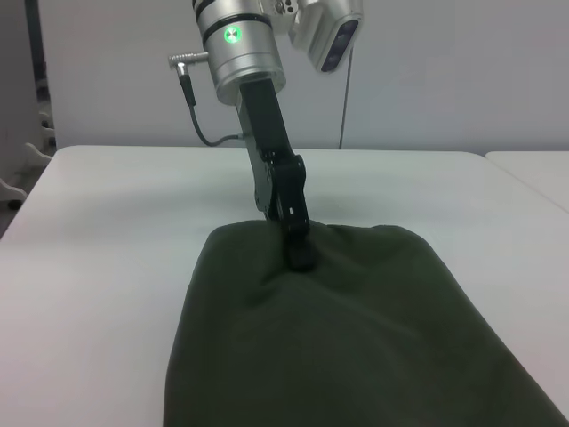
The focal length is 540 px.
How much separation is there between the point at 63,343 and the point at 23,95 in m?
2.56

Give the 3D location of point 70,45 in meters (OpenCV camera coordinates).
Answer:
(-0.272, -0.211, 0.677)

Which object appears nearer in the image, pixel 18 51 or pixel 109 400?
pixel 109 400

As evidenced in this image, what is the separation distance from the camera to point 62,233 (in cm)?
49.2

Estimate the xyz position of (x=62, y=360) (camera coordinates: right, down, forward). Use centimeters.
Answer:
(-14.2, 9.2, 34.1)

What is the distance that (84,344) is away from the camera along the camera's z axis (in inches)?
14.02

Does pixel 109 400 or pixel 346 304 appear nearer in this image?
pixel 109 400

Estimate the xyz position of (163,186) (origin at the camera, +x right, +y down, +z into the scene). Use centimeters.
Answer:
(-14.3, -3.2, 60.8)

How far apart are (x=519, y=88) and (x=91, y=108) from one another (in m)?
0.61

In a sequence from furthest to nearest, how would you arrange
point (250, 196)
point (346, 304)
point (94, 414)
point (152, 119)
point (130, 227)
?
1. point (152, 119)
2. point (250, 196)
3. point (130, 227)
4. point (346, 304)
5. point (94, 414)

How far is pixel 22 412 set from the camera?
30.1cm

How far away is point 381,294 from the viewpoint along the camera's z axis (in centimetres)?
40.0

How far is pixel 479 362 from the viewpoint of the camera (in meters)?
0.33

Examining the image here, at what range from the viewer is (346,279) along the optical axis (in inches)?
16.31

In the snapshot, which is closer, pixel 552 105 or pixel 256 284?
pixel 256 284

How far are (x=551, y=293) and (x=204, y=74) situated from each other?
497 millimetres

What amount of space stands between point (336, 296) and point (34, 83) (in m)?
2.73

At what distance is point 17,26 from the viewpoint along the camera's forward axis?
2.46 metres

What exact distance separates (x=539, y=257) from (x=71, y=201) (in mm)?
463

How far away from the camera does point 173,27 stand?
0.69 meters

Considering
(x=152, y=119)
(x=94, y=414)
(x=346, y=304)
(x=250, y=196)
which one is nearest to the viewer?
(x=94, y=414)

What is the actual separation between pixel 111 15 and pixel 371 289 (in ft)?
1.60

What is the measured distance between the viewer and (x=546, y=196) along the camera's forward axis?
2.189 feet
